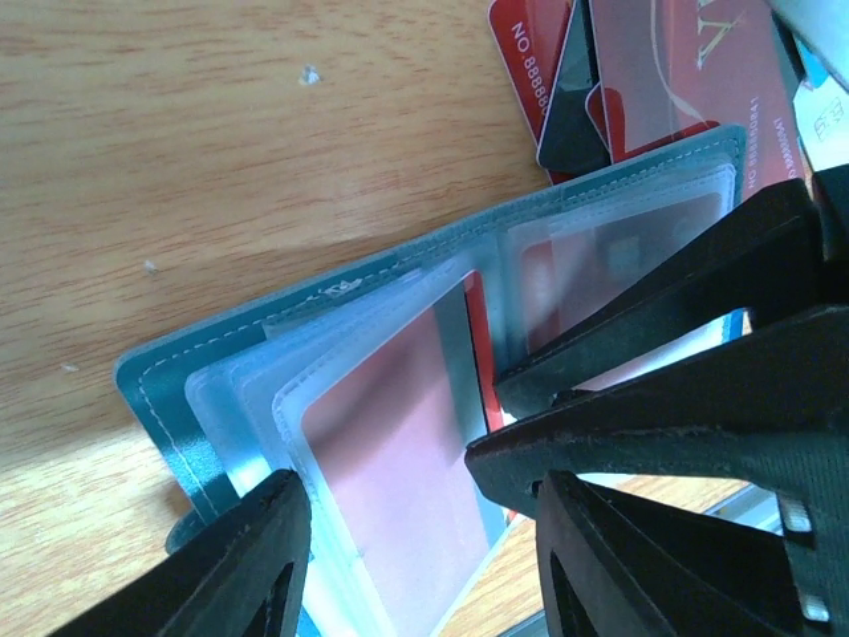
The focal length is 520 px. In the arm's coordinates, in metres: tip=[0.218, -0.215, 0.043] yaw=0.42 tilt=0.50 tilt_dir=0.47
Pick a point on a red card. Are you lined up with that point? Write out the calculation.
Red card: at (685, 67)
Going straight down, the gripper lands at: (379, 437)
Offset right in the image ~ 0.088 m
Offset up in the image ~ 0.074 m
Image right, in the arm's axes = (cos(yaw), sin(yaw)) = (cos(0.42), sin(0.42)) = (0.913, 0.408)
Image up, in the arm's axes = (-sin(yaw), cos(yaw)) = (-0.408, 0.913)
Move = offset right * image right + offset up * image up = 0.088 * (0.913, 0.408) + 0.074 * (-0.408, 0.913) = (0.050, 0.103) m
Goal = tip + move = (0.218, -0.215) + (0.050, 0.103) = (0.268, -0.112) m
Distance to move = sqrt(0.050**2 + 0.103**2) = 0.114 m
Lined up (within 0.02 m)? 0.114 >= 0.02, so no
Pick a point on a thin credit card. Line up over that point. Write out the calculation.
Thin credit card: at (571, 149)
Going straight down, the gripper lands at: (379, 437)
Offset right in the image ~ 0.054 m
Offset up in the image ~ 0.056 m
Image right, in the arm's axes = (cos(yaw), sin(yaw)) = (cos(0.42), sin(0.42)) = (0.913, 0.408)
Image up, in the arm's axes = (-sin(yaw), cos(yaw)) = (-0.408, 0.913)
Move = offset right * image right + offset up * image up = 0.054 * (0.913, 0.408) + 0.056 * (-0.408, 0.913) = (0.026, 0.073) m
Goal = tip + move = (0.218, -0.215) + (0.026, 0.073) = (0.244, -0.142) m
Distance to move = sqrt(0.026**2 + 0.073**2) = 0.077 m
Already lined up (within 0.02 m)? 0.077 >= 0.02, so no
